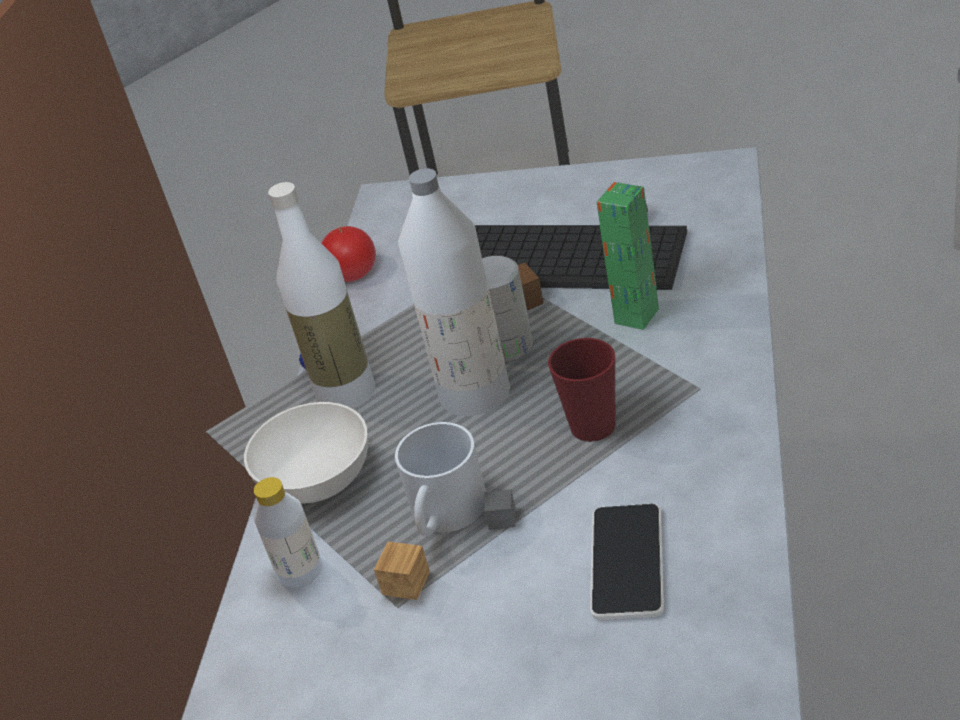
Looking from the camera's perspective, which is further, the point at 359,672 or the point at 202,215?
the point at 202,215

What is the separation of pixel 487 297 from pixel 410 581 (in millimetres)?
348

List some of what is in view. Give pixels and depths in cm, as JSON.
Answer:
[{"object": "bowl", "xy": [309, 450], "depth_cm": 161.5}, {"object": "box", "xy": [628, 254], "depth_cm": 162.5}]

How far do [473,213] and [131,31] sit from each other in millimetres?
3103

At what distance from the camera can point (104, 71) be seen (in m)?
1.989

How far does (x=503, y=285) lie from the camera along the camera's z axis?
63.65 inches

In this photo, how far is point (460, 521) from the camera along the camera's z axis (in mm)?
1475

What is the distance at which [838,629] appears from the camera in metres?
2.417

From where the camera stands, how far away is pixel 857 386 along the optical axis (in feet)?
9.499

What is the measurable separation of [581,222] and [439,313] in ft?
1.454

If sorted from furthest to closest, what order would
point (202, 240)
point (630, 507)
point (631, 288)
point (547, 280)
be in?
point (202, 240), point (547, 280), point (631, 288), point (630, 507)

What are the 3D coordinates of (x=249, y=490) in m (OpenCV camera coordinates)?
(-0.415, 0.235, 2.438)

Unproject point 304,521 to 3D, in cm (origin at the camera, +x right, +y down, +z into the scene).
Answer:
(-18.5, 17.0, 142.8)

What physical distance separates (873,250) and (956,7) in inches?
50.24

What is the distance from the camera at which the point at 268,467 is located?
5.208ft

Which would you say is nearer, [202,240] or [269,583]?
[269,583]

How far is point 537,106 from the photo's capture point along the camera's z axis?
4099 mm

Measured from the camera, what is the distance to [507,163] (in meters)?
3.872
